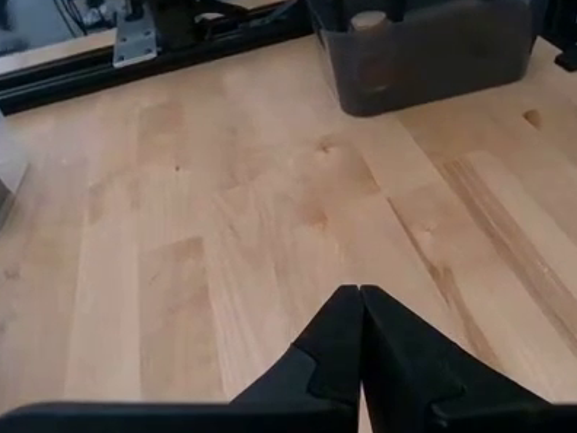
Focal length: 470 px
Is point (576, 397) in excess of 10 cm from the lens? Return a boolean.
True
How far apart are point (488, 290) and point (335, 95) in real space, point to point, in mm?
247 mm
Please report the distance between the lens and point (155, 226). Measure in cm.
37.2 cm
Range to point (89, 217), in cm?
39.4 cm
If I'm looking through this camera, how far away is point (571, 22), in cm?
61.6 cm
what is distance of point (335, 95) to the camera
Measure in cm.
44.9 cm
